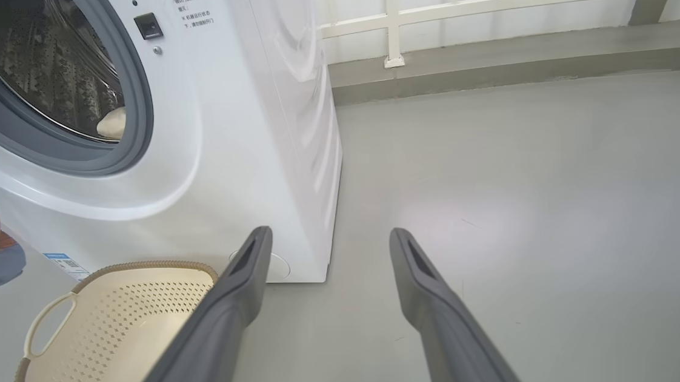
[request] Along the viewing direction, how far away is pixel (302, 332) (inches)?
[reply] 18.8 inches.
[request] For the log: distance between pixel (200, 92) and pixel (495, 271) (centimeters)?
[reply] 51.1 centimeters.
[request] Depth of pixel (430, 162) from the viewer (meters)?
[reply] 0.758 meters.
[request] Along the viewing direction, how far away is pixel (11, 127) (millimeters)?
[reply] 380 millimeters.
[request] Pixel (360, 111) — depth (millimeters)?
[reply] 1013 millimeters.
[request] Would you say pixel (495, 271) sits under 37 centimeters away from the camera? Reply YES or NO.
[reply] NO.
